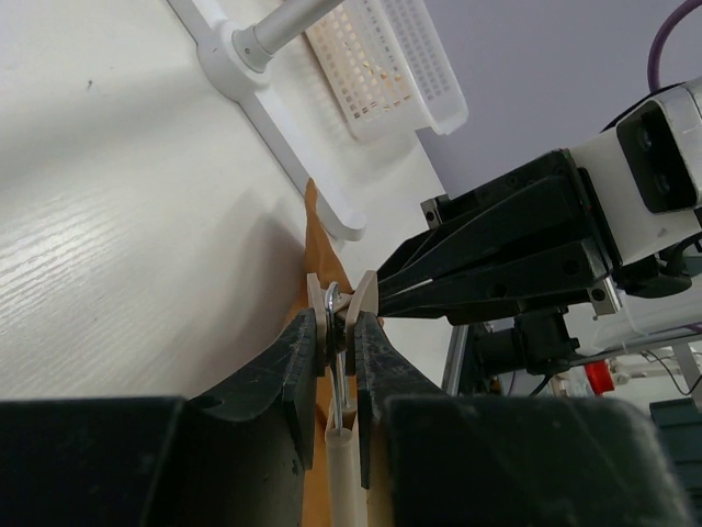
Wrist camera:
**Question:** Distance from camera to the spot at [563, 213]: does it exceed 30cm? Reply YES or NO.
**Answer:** NO

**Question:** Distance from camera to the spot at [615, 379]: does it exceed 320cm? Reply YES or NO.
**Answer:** NO

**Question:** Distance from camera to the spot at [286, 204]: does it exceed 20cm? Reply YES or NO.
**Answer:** YES

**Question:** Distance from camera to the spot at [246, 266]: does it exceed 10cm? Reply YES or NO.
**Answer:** YES

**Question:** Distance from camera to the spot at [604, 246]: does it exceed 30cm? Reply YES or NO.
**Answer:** NO

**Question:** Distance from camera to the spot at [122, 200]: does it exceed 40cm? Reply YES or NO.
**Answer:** NO

